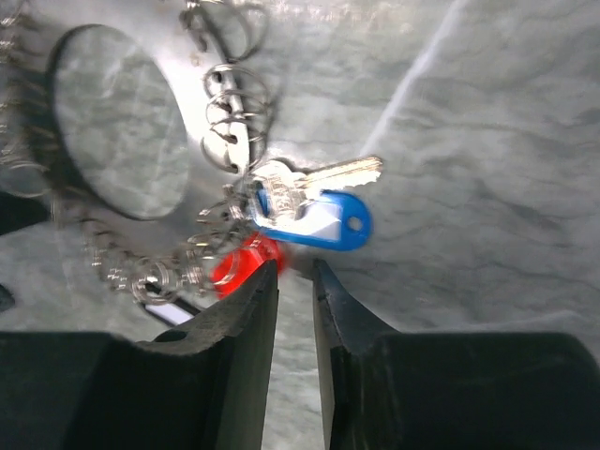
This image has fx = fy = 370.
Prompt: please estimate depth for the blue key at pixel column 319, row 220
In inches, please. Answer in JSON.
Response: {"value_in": 5.5}

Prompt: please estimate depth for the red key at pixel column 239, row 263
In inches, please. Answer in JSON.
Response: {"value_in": 6.4}

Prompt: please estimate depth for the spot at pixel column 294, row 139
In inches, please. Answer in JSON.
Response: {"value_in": 5.2}

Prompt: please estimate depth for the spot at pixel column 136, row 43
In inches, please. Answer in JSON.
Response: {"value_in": 5.7}

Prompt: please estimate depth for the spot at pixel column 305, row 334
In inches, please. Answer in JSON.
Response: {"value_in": 6.6}

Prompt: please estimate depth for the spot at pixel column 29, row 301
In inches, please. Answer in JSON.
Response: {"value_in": 10.9}

